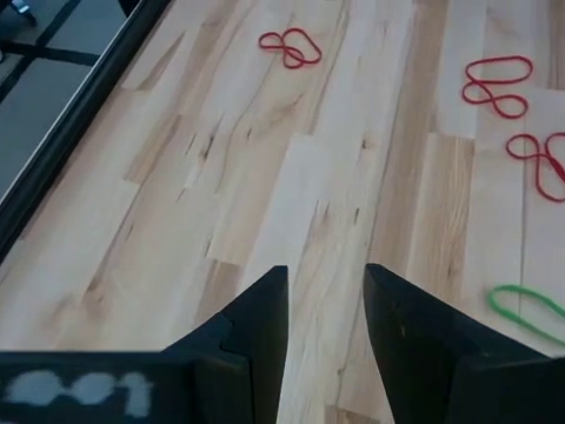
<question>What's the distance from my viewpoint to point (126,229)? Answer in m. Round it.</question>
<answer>It's roughly 0.36 m from the lens.</answer>
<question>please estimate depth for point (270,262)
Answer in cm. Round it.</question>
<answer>Close to 33 cm.</answer>
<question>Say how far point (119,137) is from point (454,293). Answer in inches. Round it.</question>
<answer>It comes to 14 in.</answer>
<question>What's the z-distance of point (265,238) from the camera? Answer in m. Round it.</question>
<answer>That's 0.34 m.</answer>
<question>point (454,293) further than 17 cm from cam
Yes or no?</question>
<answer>yes</answer>
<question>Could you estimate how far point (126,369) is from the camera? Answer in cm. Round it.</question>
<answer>Maybe 4 cm.</answer>
